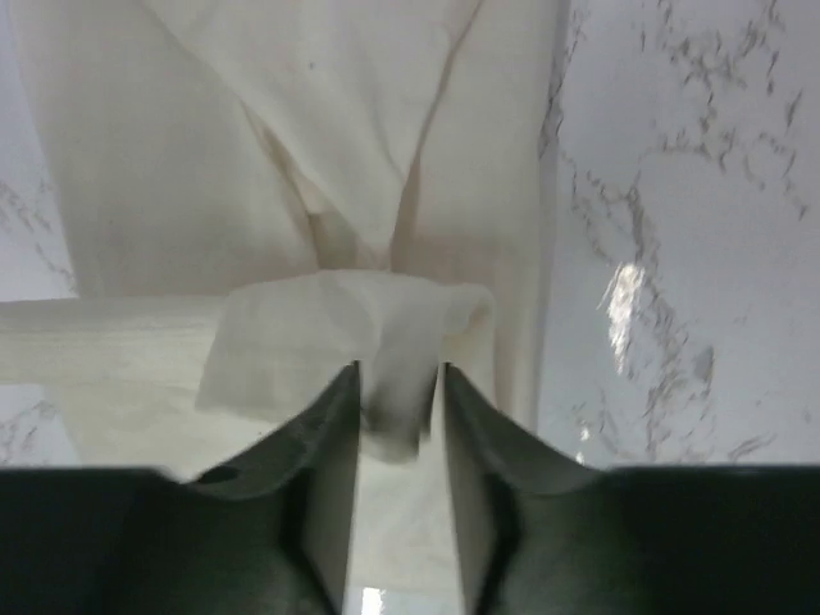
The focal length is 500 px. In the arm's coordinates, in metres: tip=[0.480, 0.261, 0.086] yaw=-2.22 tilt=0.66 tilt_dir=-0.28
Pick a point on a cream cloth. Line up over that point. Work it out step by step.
Cream cloth: at (235, 144)
Spot straight below the gripper: (401, 378)
Offset right in the picture ≈ -0.093 m
Offset up in the picture ≈ 0.073 m
Picture right, in the arm's axes = (cos(yaw), sin(yaw)) = (cos(-2.22), sin(-2.22)) = (-0.605, -0.797)
Picture up, in the arm's axes = (-sin(yaw), cos(yaw)) = (0.797, -0.605)
Move = offset right × picture right + offset up × picture up = -0.093 × (-0.605, -0.797) + 0.073 × (0.797, -0.605) = (0.114, 0.030) m
Goal = tip + move = (0.480, 0.261) + (0.114, 0.030) = (0.594, 0.291) m
Length of the move = √(0.114² + 0.030²) = 0.118 m
Lined up already (within 0.02 m)? 0.118 ≥ 0.02, so no
